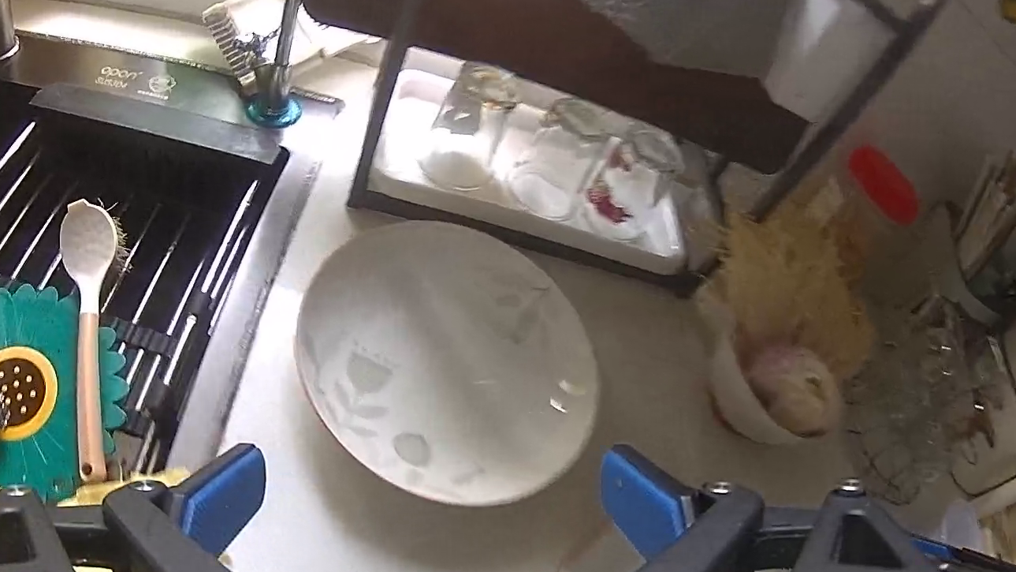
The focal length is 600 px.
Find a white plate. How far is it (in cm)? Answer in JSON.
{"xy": [442, 356], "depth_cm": 37.4}
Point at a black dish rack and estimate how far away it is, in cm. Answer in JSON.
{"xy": [184, 181], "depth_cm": 42.9}
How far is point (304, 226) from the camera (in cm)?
39.8
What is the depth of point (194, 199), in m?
0.44
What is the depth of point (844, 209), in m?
0.47
